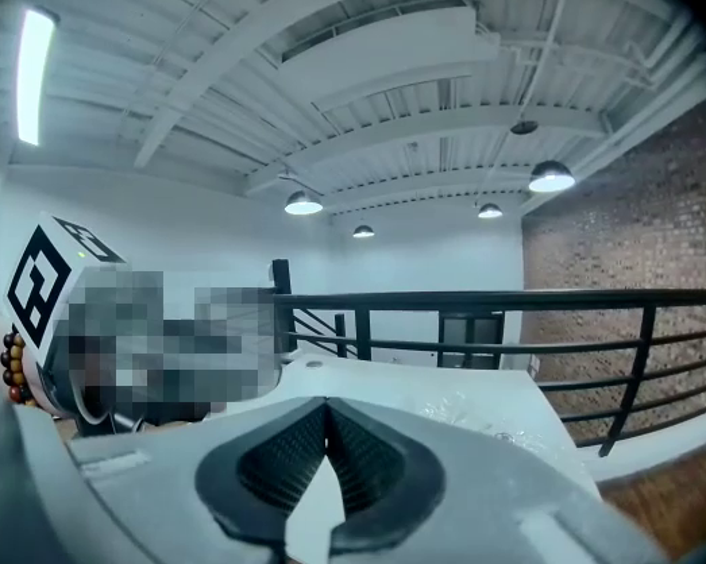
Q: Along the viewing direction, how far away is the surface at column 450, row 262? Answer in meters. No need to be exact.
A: 5.95m
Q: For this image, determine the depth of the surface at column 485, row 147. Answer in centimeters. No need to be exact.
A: 301cm
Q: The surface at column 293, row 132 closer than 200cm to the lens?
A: No
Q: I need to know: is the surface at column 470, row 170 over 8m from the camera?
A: No
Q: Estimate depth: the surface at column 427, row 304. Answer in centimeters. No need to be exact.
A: 83cm
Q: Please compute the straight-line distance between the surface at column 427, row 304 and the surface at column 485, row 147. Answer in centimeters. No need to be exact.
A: 387cm
